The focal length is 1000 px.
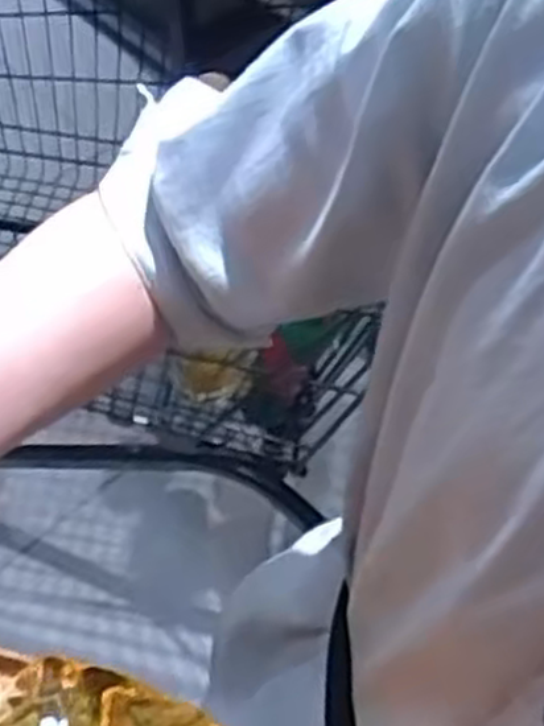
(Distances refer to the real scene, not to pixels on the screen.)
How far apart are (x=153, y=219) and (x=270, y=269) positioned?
62 mm

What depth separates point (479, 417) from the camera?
31.6cm

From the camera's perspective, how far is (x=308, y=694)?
1.729ft

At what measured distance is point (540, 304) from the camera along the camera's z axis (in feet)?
0.934

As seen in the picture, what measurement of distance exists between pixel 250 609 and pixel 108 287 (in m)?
0.272

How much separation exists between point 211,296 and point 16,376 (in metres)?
0.087

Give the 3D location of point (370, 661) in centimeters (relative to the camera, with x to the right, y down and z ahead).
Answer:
(4.2, 12.3, 42.5)

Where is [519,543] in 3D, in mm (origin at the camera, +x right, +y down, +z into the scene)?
(76, 55, 306)

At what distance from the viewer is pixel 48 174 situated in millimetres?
1367

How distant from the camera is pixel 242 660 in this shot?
0.601m

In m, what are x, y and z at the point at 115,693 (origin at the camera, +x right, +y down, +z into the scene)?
(-0.056, 0.118, 0.380)

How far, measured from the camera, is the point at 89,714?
370 mm

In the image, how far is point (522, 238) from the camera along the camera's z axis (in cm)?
28.9

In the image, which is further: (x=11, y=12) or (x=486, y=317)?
(x=11, y=12)

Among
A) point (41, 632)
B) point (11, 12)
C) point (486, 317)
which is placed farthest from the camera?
point (41, 632)

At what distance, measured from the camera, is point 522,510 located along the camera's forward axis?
303 mm

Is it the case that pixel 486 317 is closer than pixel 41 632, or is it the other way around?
pixel 486 317

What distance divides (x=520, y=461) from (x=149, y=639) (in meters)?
1.290

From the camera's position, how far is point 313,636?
1.792ft

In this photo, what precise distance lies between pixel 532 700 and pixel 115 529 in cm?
131.8

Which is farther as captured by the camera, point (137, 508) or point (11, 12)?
point (137, 508)

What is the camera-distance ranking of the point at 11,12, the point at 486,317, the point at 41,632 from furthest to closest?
the point at 41,632 > the point at 11,12 > the point at 486,317

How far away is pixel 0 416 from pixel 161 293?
8.8 centimetres
